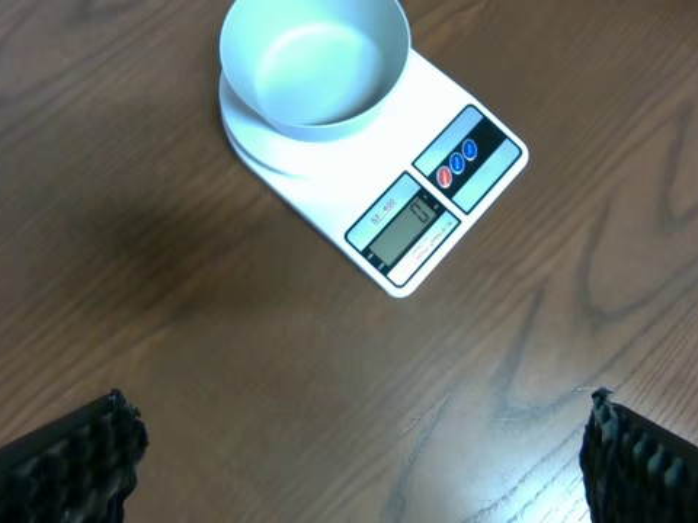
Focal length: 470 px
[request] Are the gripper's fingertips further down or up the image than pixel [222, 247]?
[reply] down
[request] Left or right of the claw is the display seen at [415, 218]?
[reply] right
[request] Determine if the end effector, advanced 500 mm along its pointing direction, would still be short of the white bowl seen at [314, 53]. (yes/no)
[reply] no
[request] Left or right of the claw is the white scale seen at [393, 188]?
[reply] right
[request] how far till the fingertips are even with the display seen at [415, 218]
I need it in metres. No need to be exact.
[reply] 0.25 m
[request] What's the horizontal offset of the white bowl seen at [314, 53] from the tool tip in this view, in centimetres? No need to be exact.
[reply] 4 cm left
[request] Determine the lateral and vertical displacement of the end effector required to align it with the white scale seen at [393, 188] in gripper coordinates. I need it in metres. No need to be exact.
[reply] 0.02 m right and 0.03 m down
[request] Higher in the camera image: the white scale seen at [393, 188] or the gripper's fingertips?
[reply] the white scale seen at [393, 188]
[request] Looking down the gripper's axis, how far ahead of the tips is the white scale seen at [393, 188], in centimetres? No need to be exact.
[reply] 26 cm
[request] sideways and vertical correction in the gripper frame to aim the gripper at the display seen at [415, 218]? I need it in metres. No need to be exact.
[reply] 0.04 m right and 0.05 m down
